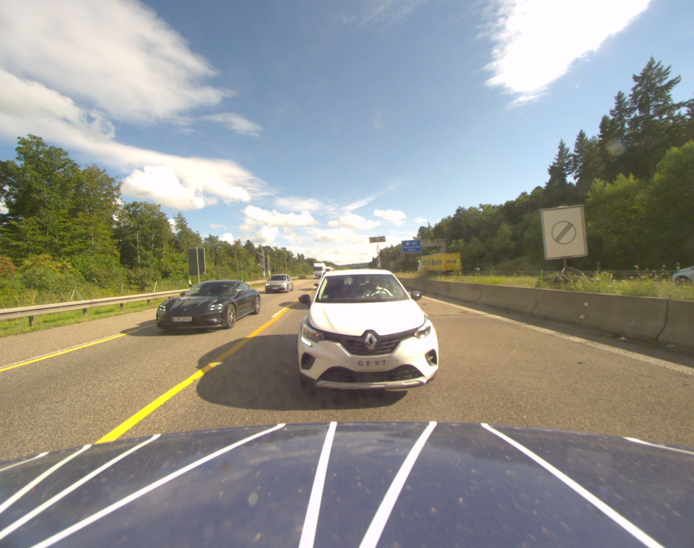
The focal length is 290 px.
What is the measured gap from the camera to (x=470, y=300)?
539 inches

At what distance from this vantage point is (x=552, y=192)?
8173 centimetres

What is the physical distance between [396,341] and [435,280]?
17.0 m

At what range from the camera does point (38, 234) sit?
163 feet

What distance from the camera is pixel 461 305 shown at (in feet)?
42.5

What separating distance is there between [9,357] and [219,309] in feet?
14.5

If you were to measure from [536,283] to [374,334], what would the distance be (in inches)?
429

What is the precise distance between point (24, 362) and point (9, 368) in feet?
1.51

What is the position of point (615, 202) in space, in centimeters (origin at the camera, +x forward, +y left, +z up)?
(3031, -2641, 709)

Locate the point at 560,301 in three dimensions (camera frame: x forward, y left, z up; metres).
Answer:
(8.88, -6.22, -0.80)

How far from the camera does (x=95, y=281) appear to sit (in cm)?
2204

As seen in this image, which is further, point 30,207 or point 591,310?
point 30,207

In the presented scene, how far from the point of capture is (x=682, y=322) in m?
5.53

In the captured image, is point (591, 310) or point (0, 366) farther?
point (591, 310)

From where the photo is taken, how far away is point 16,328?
9.98 m

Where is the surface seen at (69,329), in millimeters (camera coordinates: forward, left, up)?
(9505, 9372, -1882)

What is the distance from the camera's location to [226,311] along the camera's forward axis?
8.04 meters

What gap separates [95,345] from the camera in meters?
7.14

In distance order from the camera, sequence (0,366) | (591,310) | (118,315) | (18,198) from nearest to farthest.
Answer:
(0,366) < (591,310) < (118,315) < (18,198)

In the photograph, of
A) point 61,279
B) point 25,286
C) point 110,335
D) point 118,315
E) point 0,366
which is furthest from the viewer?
point 61,279

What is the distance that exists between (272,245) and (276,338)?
44823 mm

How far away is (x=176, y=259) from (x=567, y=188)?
9314 centimetres

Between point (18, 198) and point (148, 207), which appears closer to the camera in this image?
point (18, 198)
